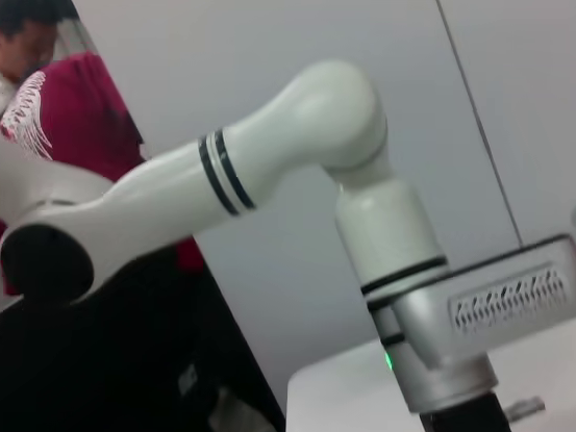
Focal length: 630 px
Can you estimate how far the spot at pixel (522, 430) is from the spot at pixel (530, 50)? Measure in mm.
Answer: The distance is about 436 mm.
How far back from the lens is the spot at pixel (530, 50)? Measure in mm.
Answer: It's about 737 mm away.
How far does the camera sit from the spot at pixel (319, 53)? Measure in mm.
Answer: 762 mm, roughly.
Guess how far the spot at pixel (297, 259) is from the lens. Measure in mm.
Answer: About 847 mm from the camera.
